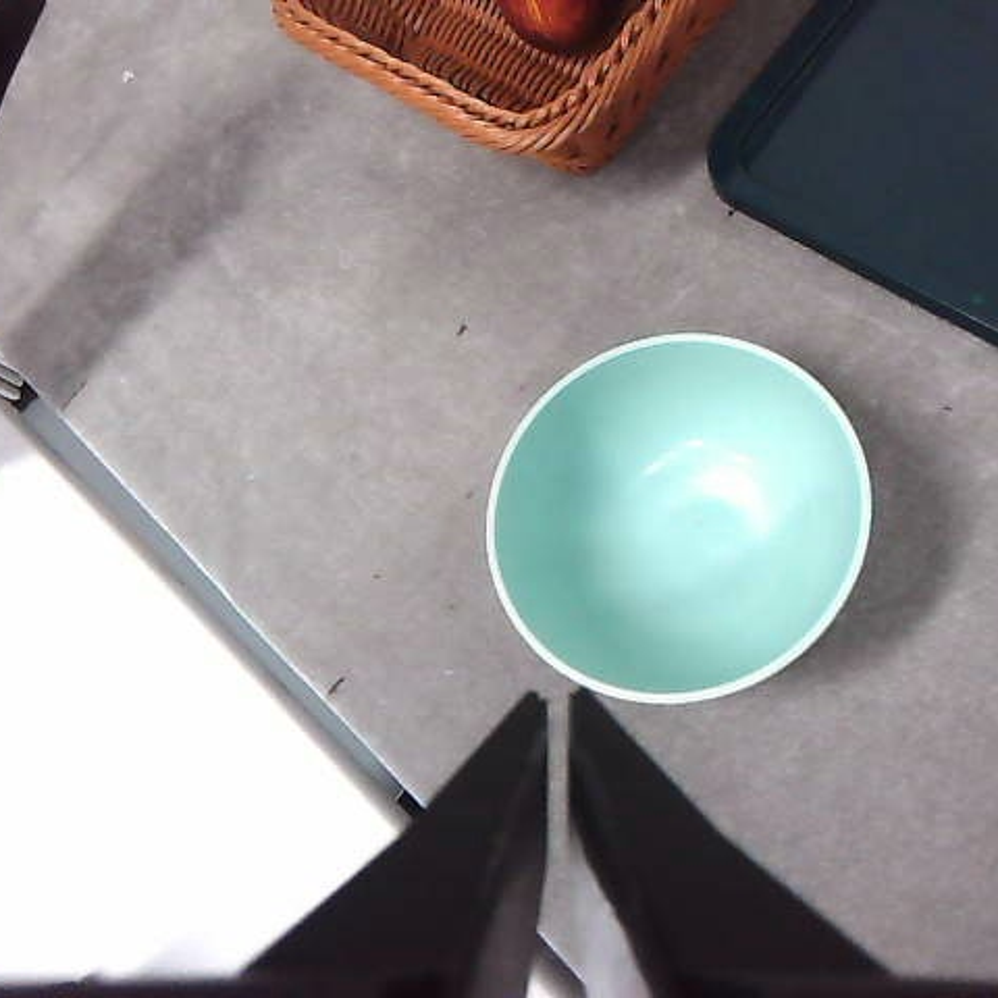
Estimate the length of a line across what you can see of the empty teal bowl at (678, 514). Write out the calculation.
Actual span ~ 11.7 cm
Edge pixels: (487, 519), (870, 519)
Span in pixels = 870 - 487 = 383 px
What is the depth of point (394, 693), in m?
0.360
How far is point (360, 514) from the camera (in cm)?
39.1
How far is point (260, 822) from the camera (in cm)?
36.0
